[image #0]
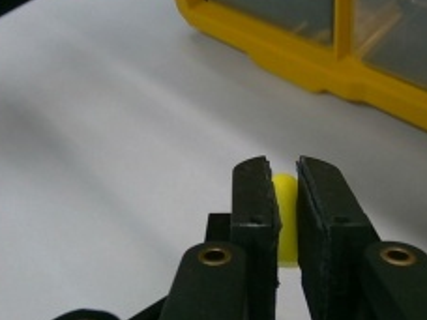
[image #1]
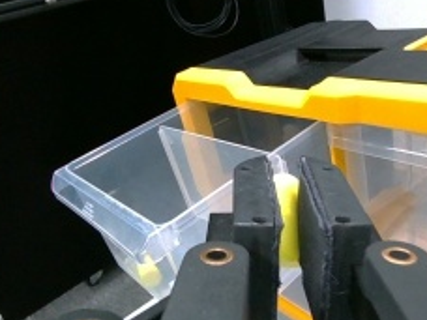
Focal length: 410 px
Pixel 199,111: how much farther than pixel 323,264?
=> 22 centimeters
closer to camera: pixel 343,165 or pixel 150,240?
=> pixel 150,240
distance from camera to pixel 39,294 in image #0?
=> 21 centimeters
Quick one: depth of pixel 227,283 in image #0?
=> 6 centimeters
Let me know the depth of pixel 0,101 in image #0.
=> 32 centimeters
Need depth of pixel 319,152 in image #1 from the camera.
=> 21 centimeters
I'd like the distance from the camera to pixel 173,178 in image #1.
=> 30 centimeters
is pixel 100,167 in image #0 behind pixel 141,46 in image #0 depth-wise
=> no
